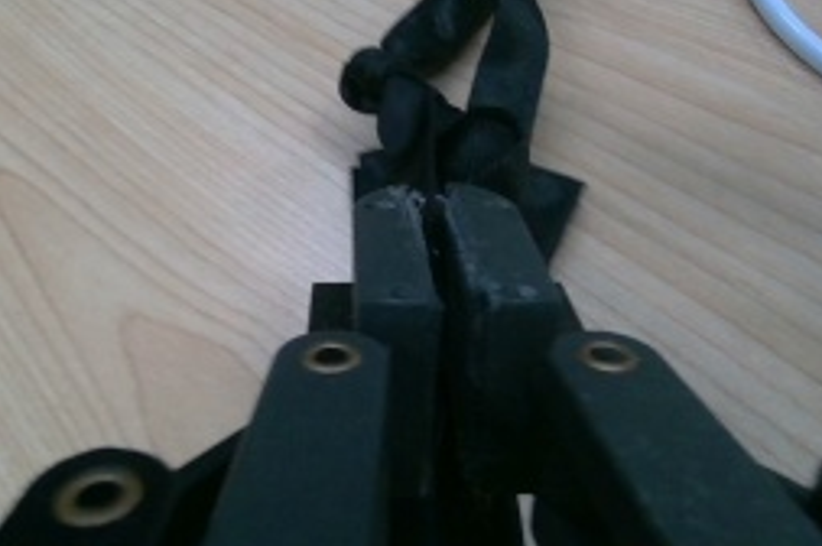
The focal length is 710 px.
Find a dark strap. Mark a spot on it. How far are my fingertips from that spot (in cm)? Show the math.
Where the fingertips would meet: pixel (428, 252), depth ~ 11.2 cm
Dark strap: pixel (453, 144), depth ~ 13.2 cm
Ahead = object depth - fingertip depth = 13.2 - 11.2 = 2.0 cm
Right of the fingertips ~ 0.6 cm
Down from the fingertips ~ -1.9 cm
Straight-line distance = sqrt(ahead**2 + right**2 + down**2) = sqrt(2.0**2 + 0.6**2 + (-1.9)**2) = 2.8 cm
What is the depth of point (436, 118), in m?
0.135
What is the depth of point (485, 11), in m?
0.176
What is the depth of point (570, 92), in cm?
16.2
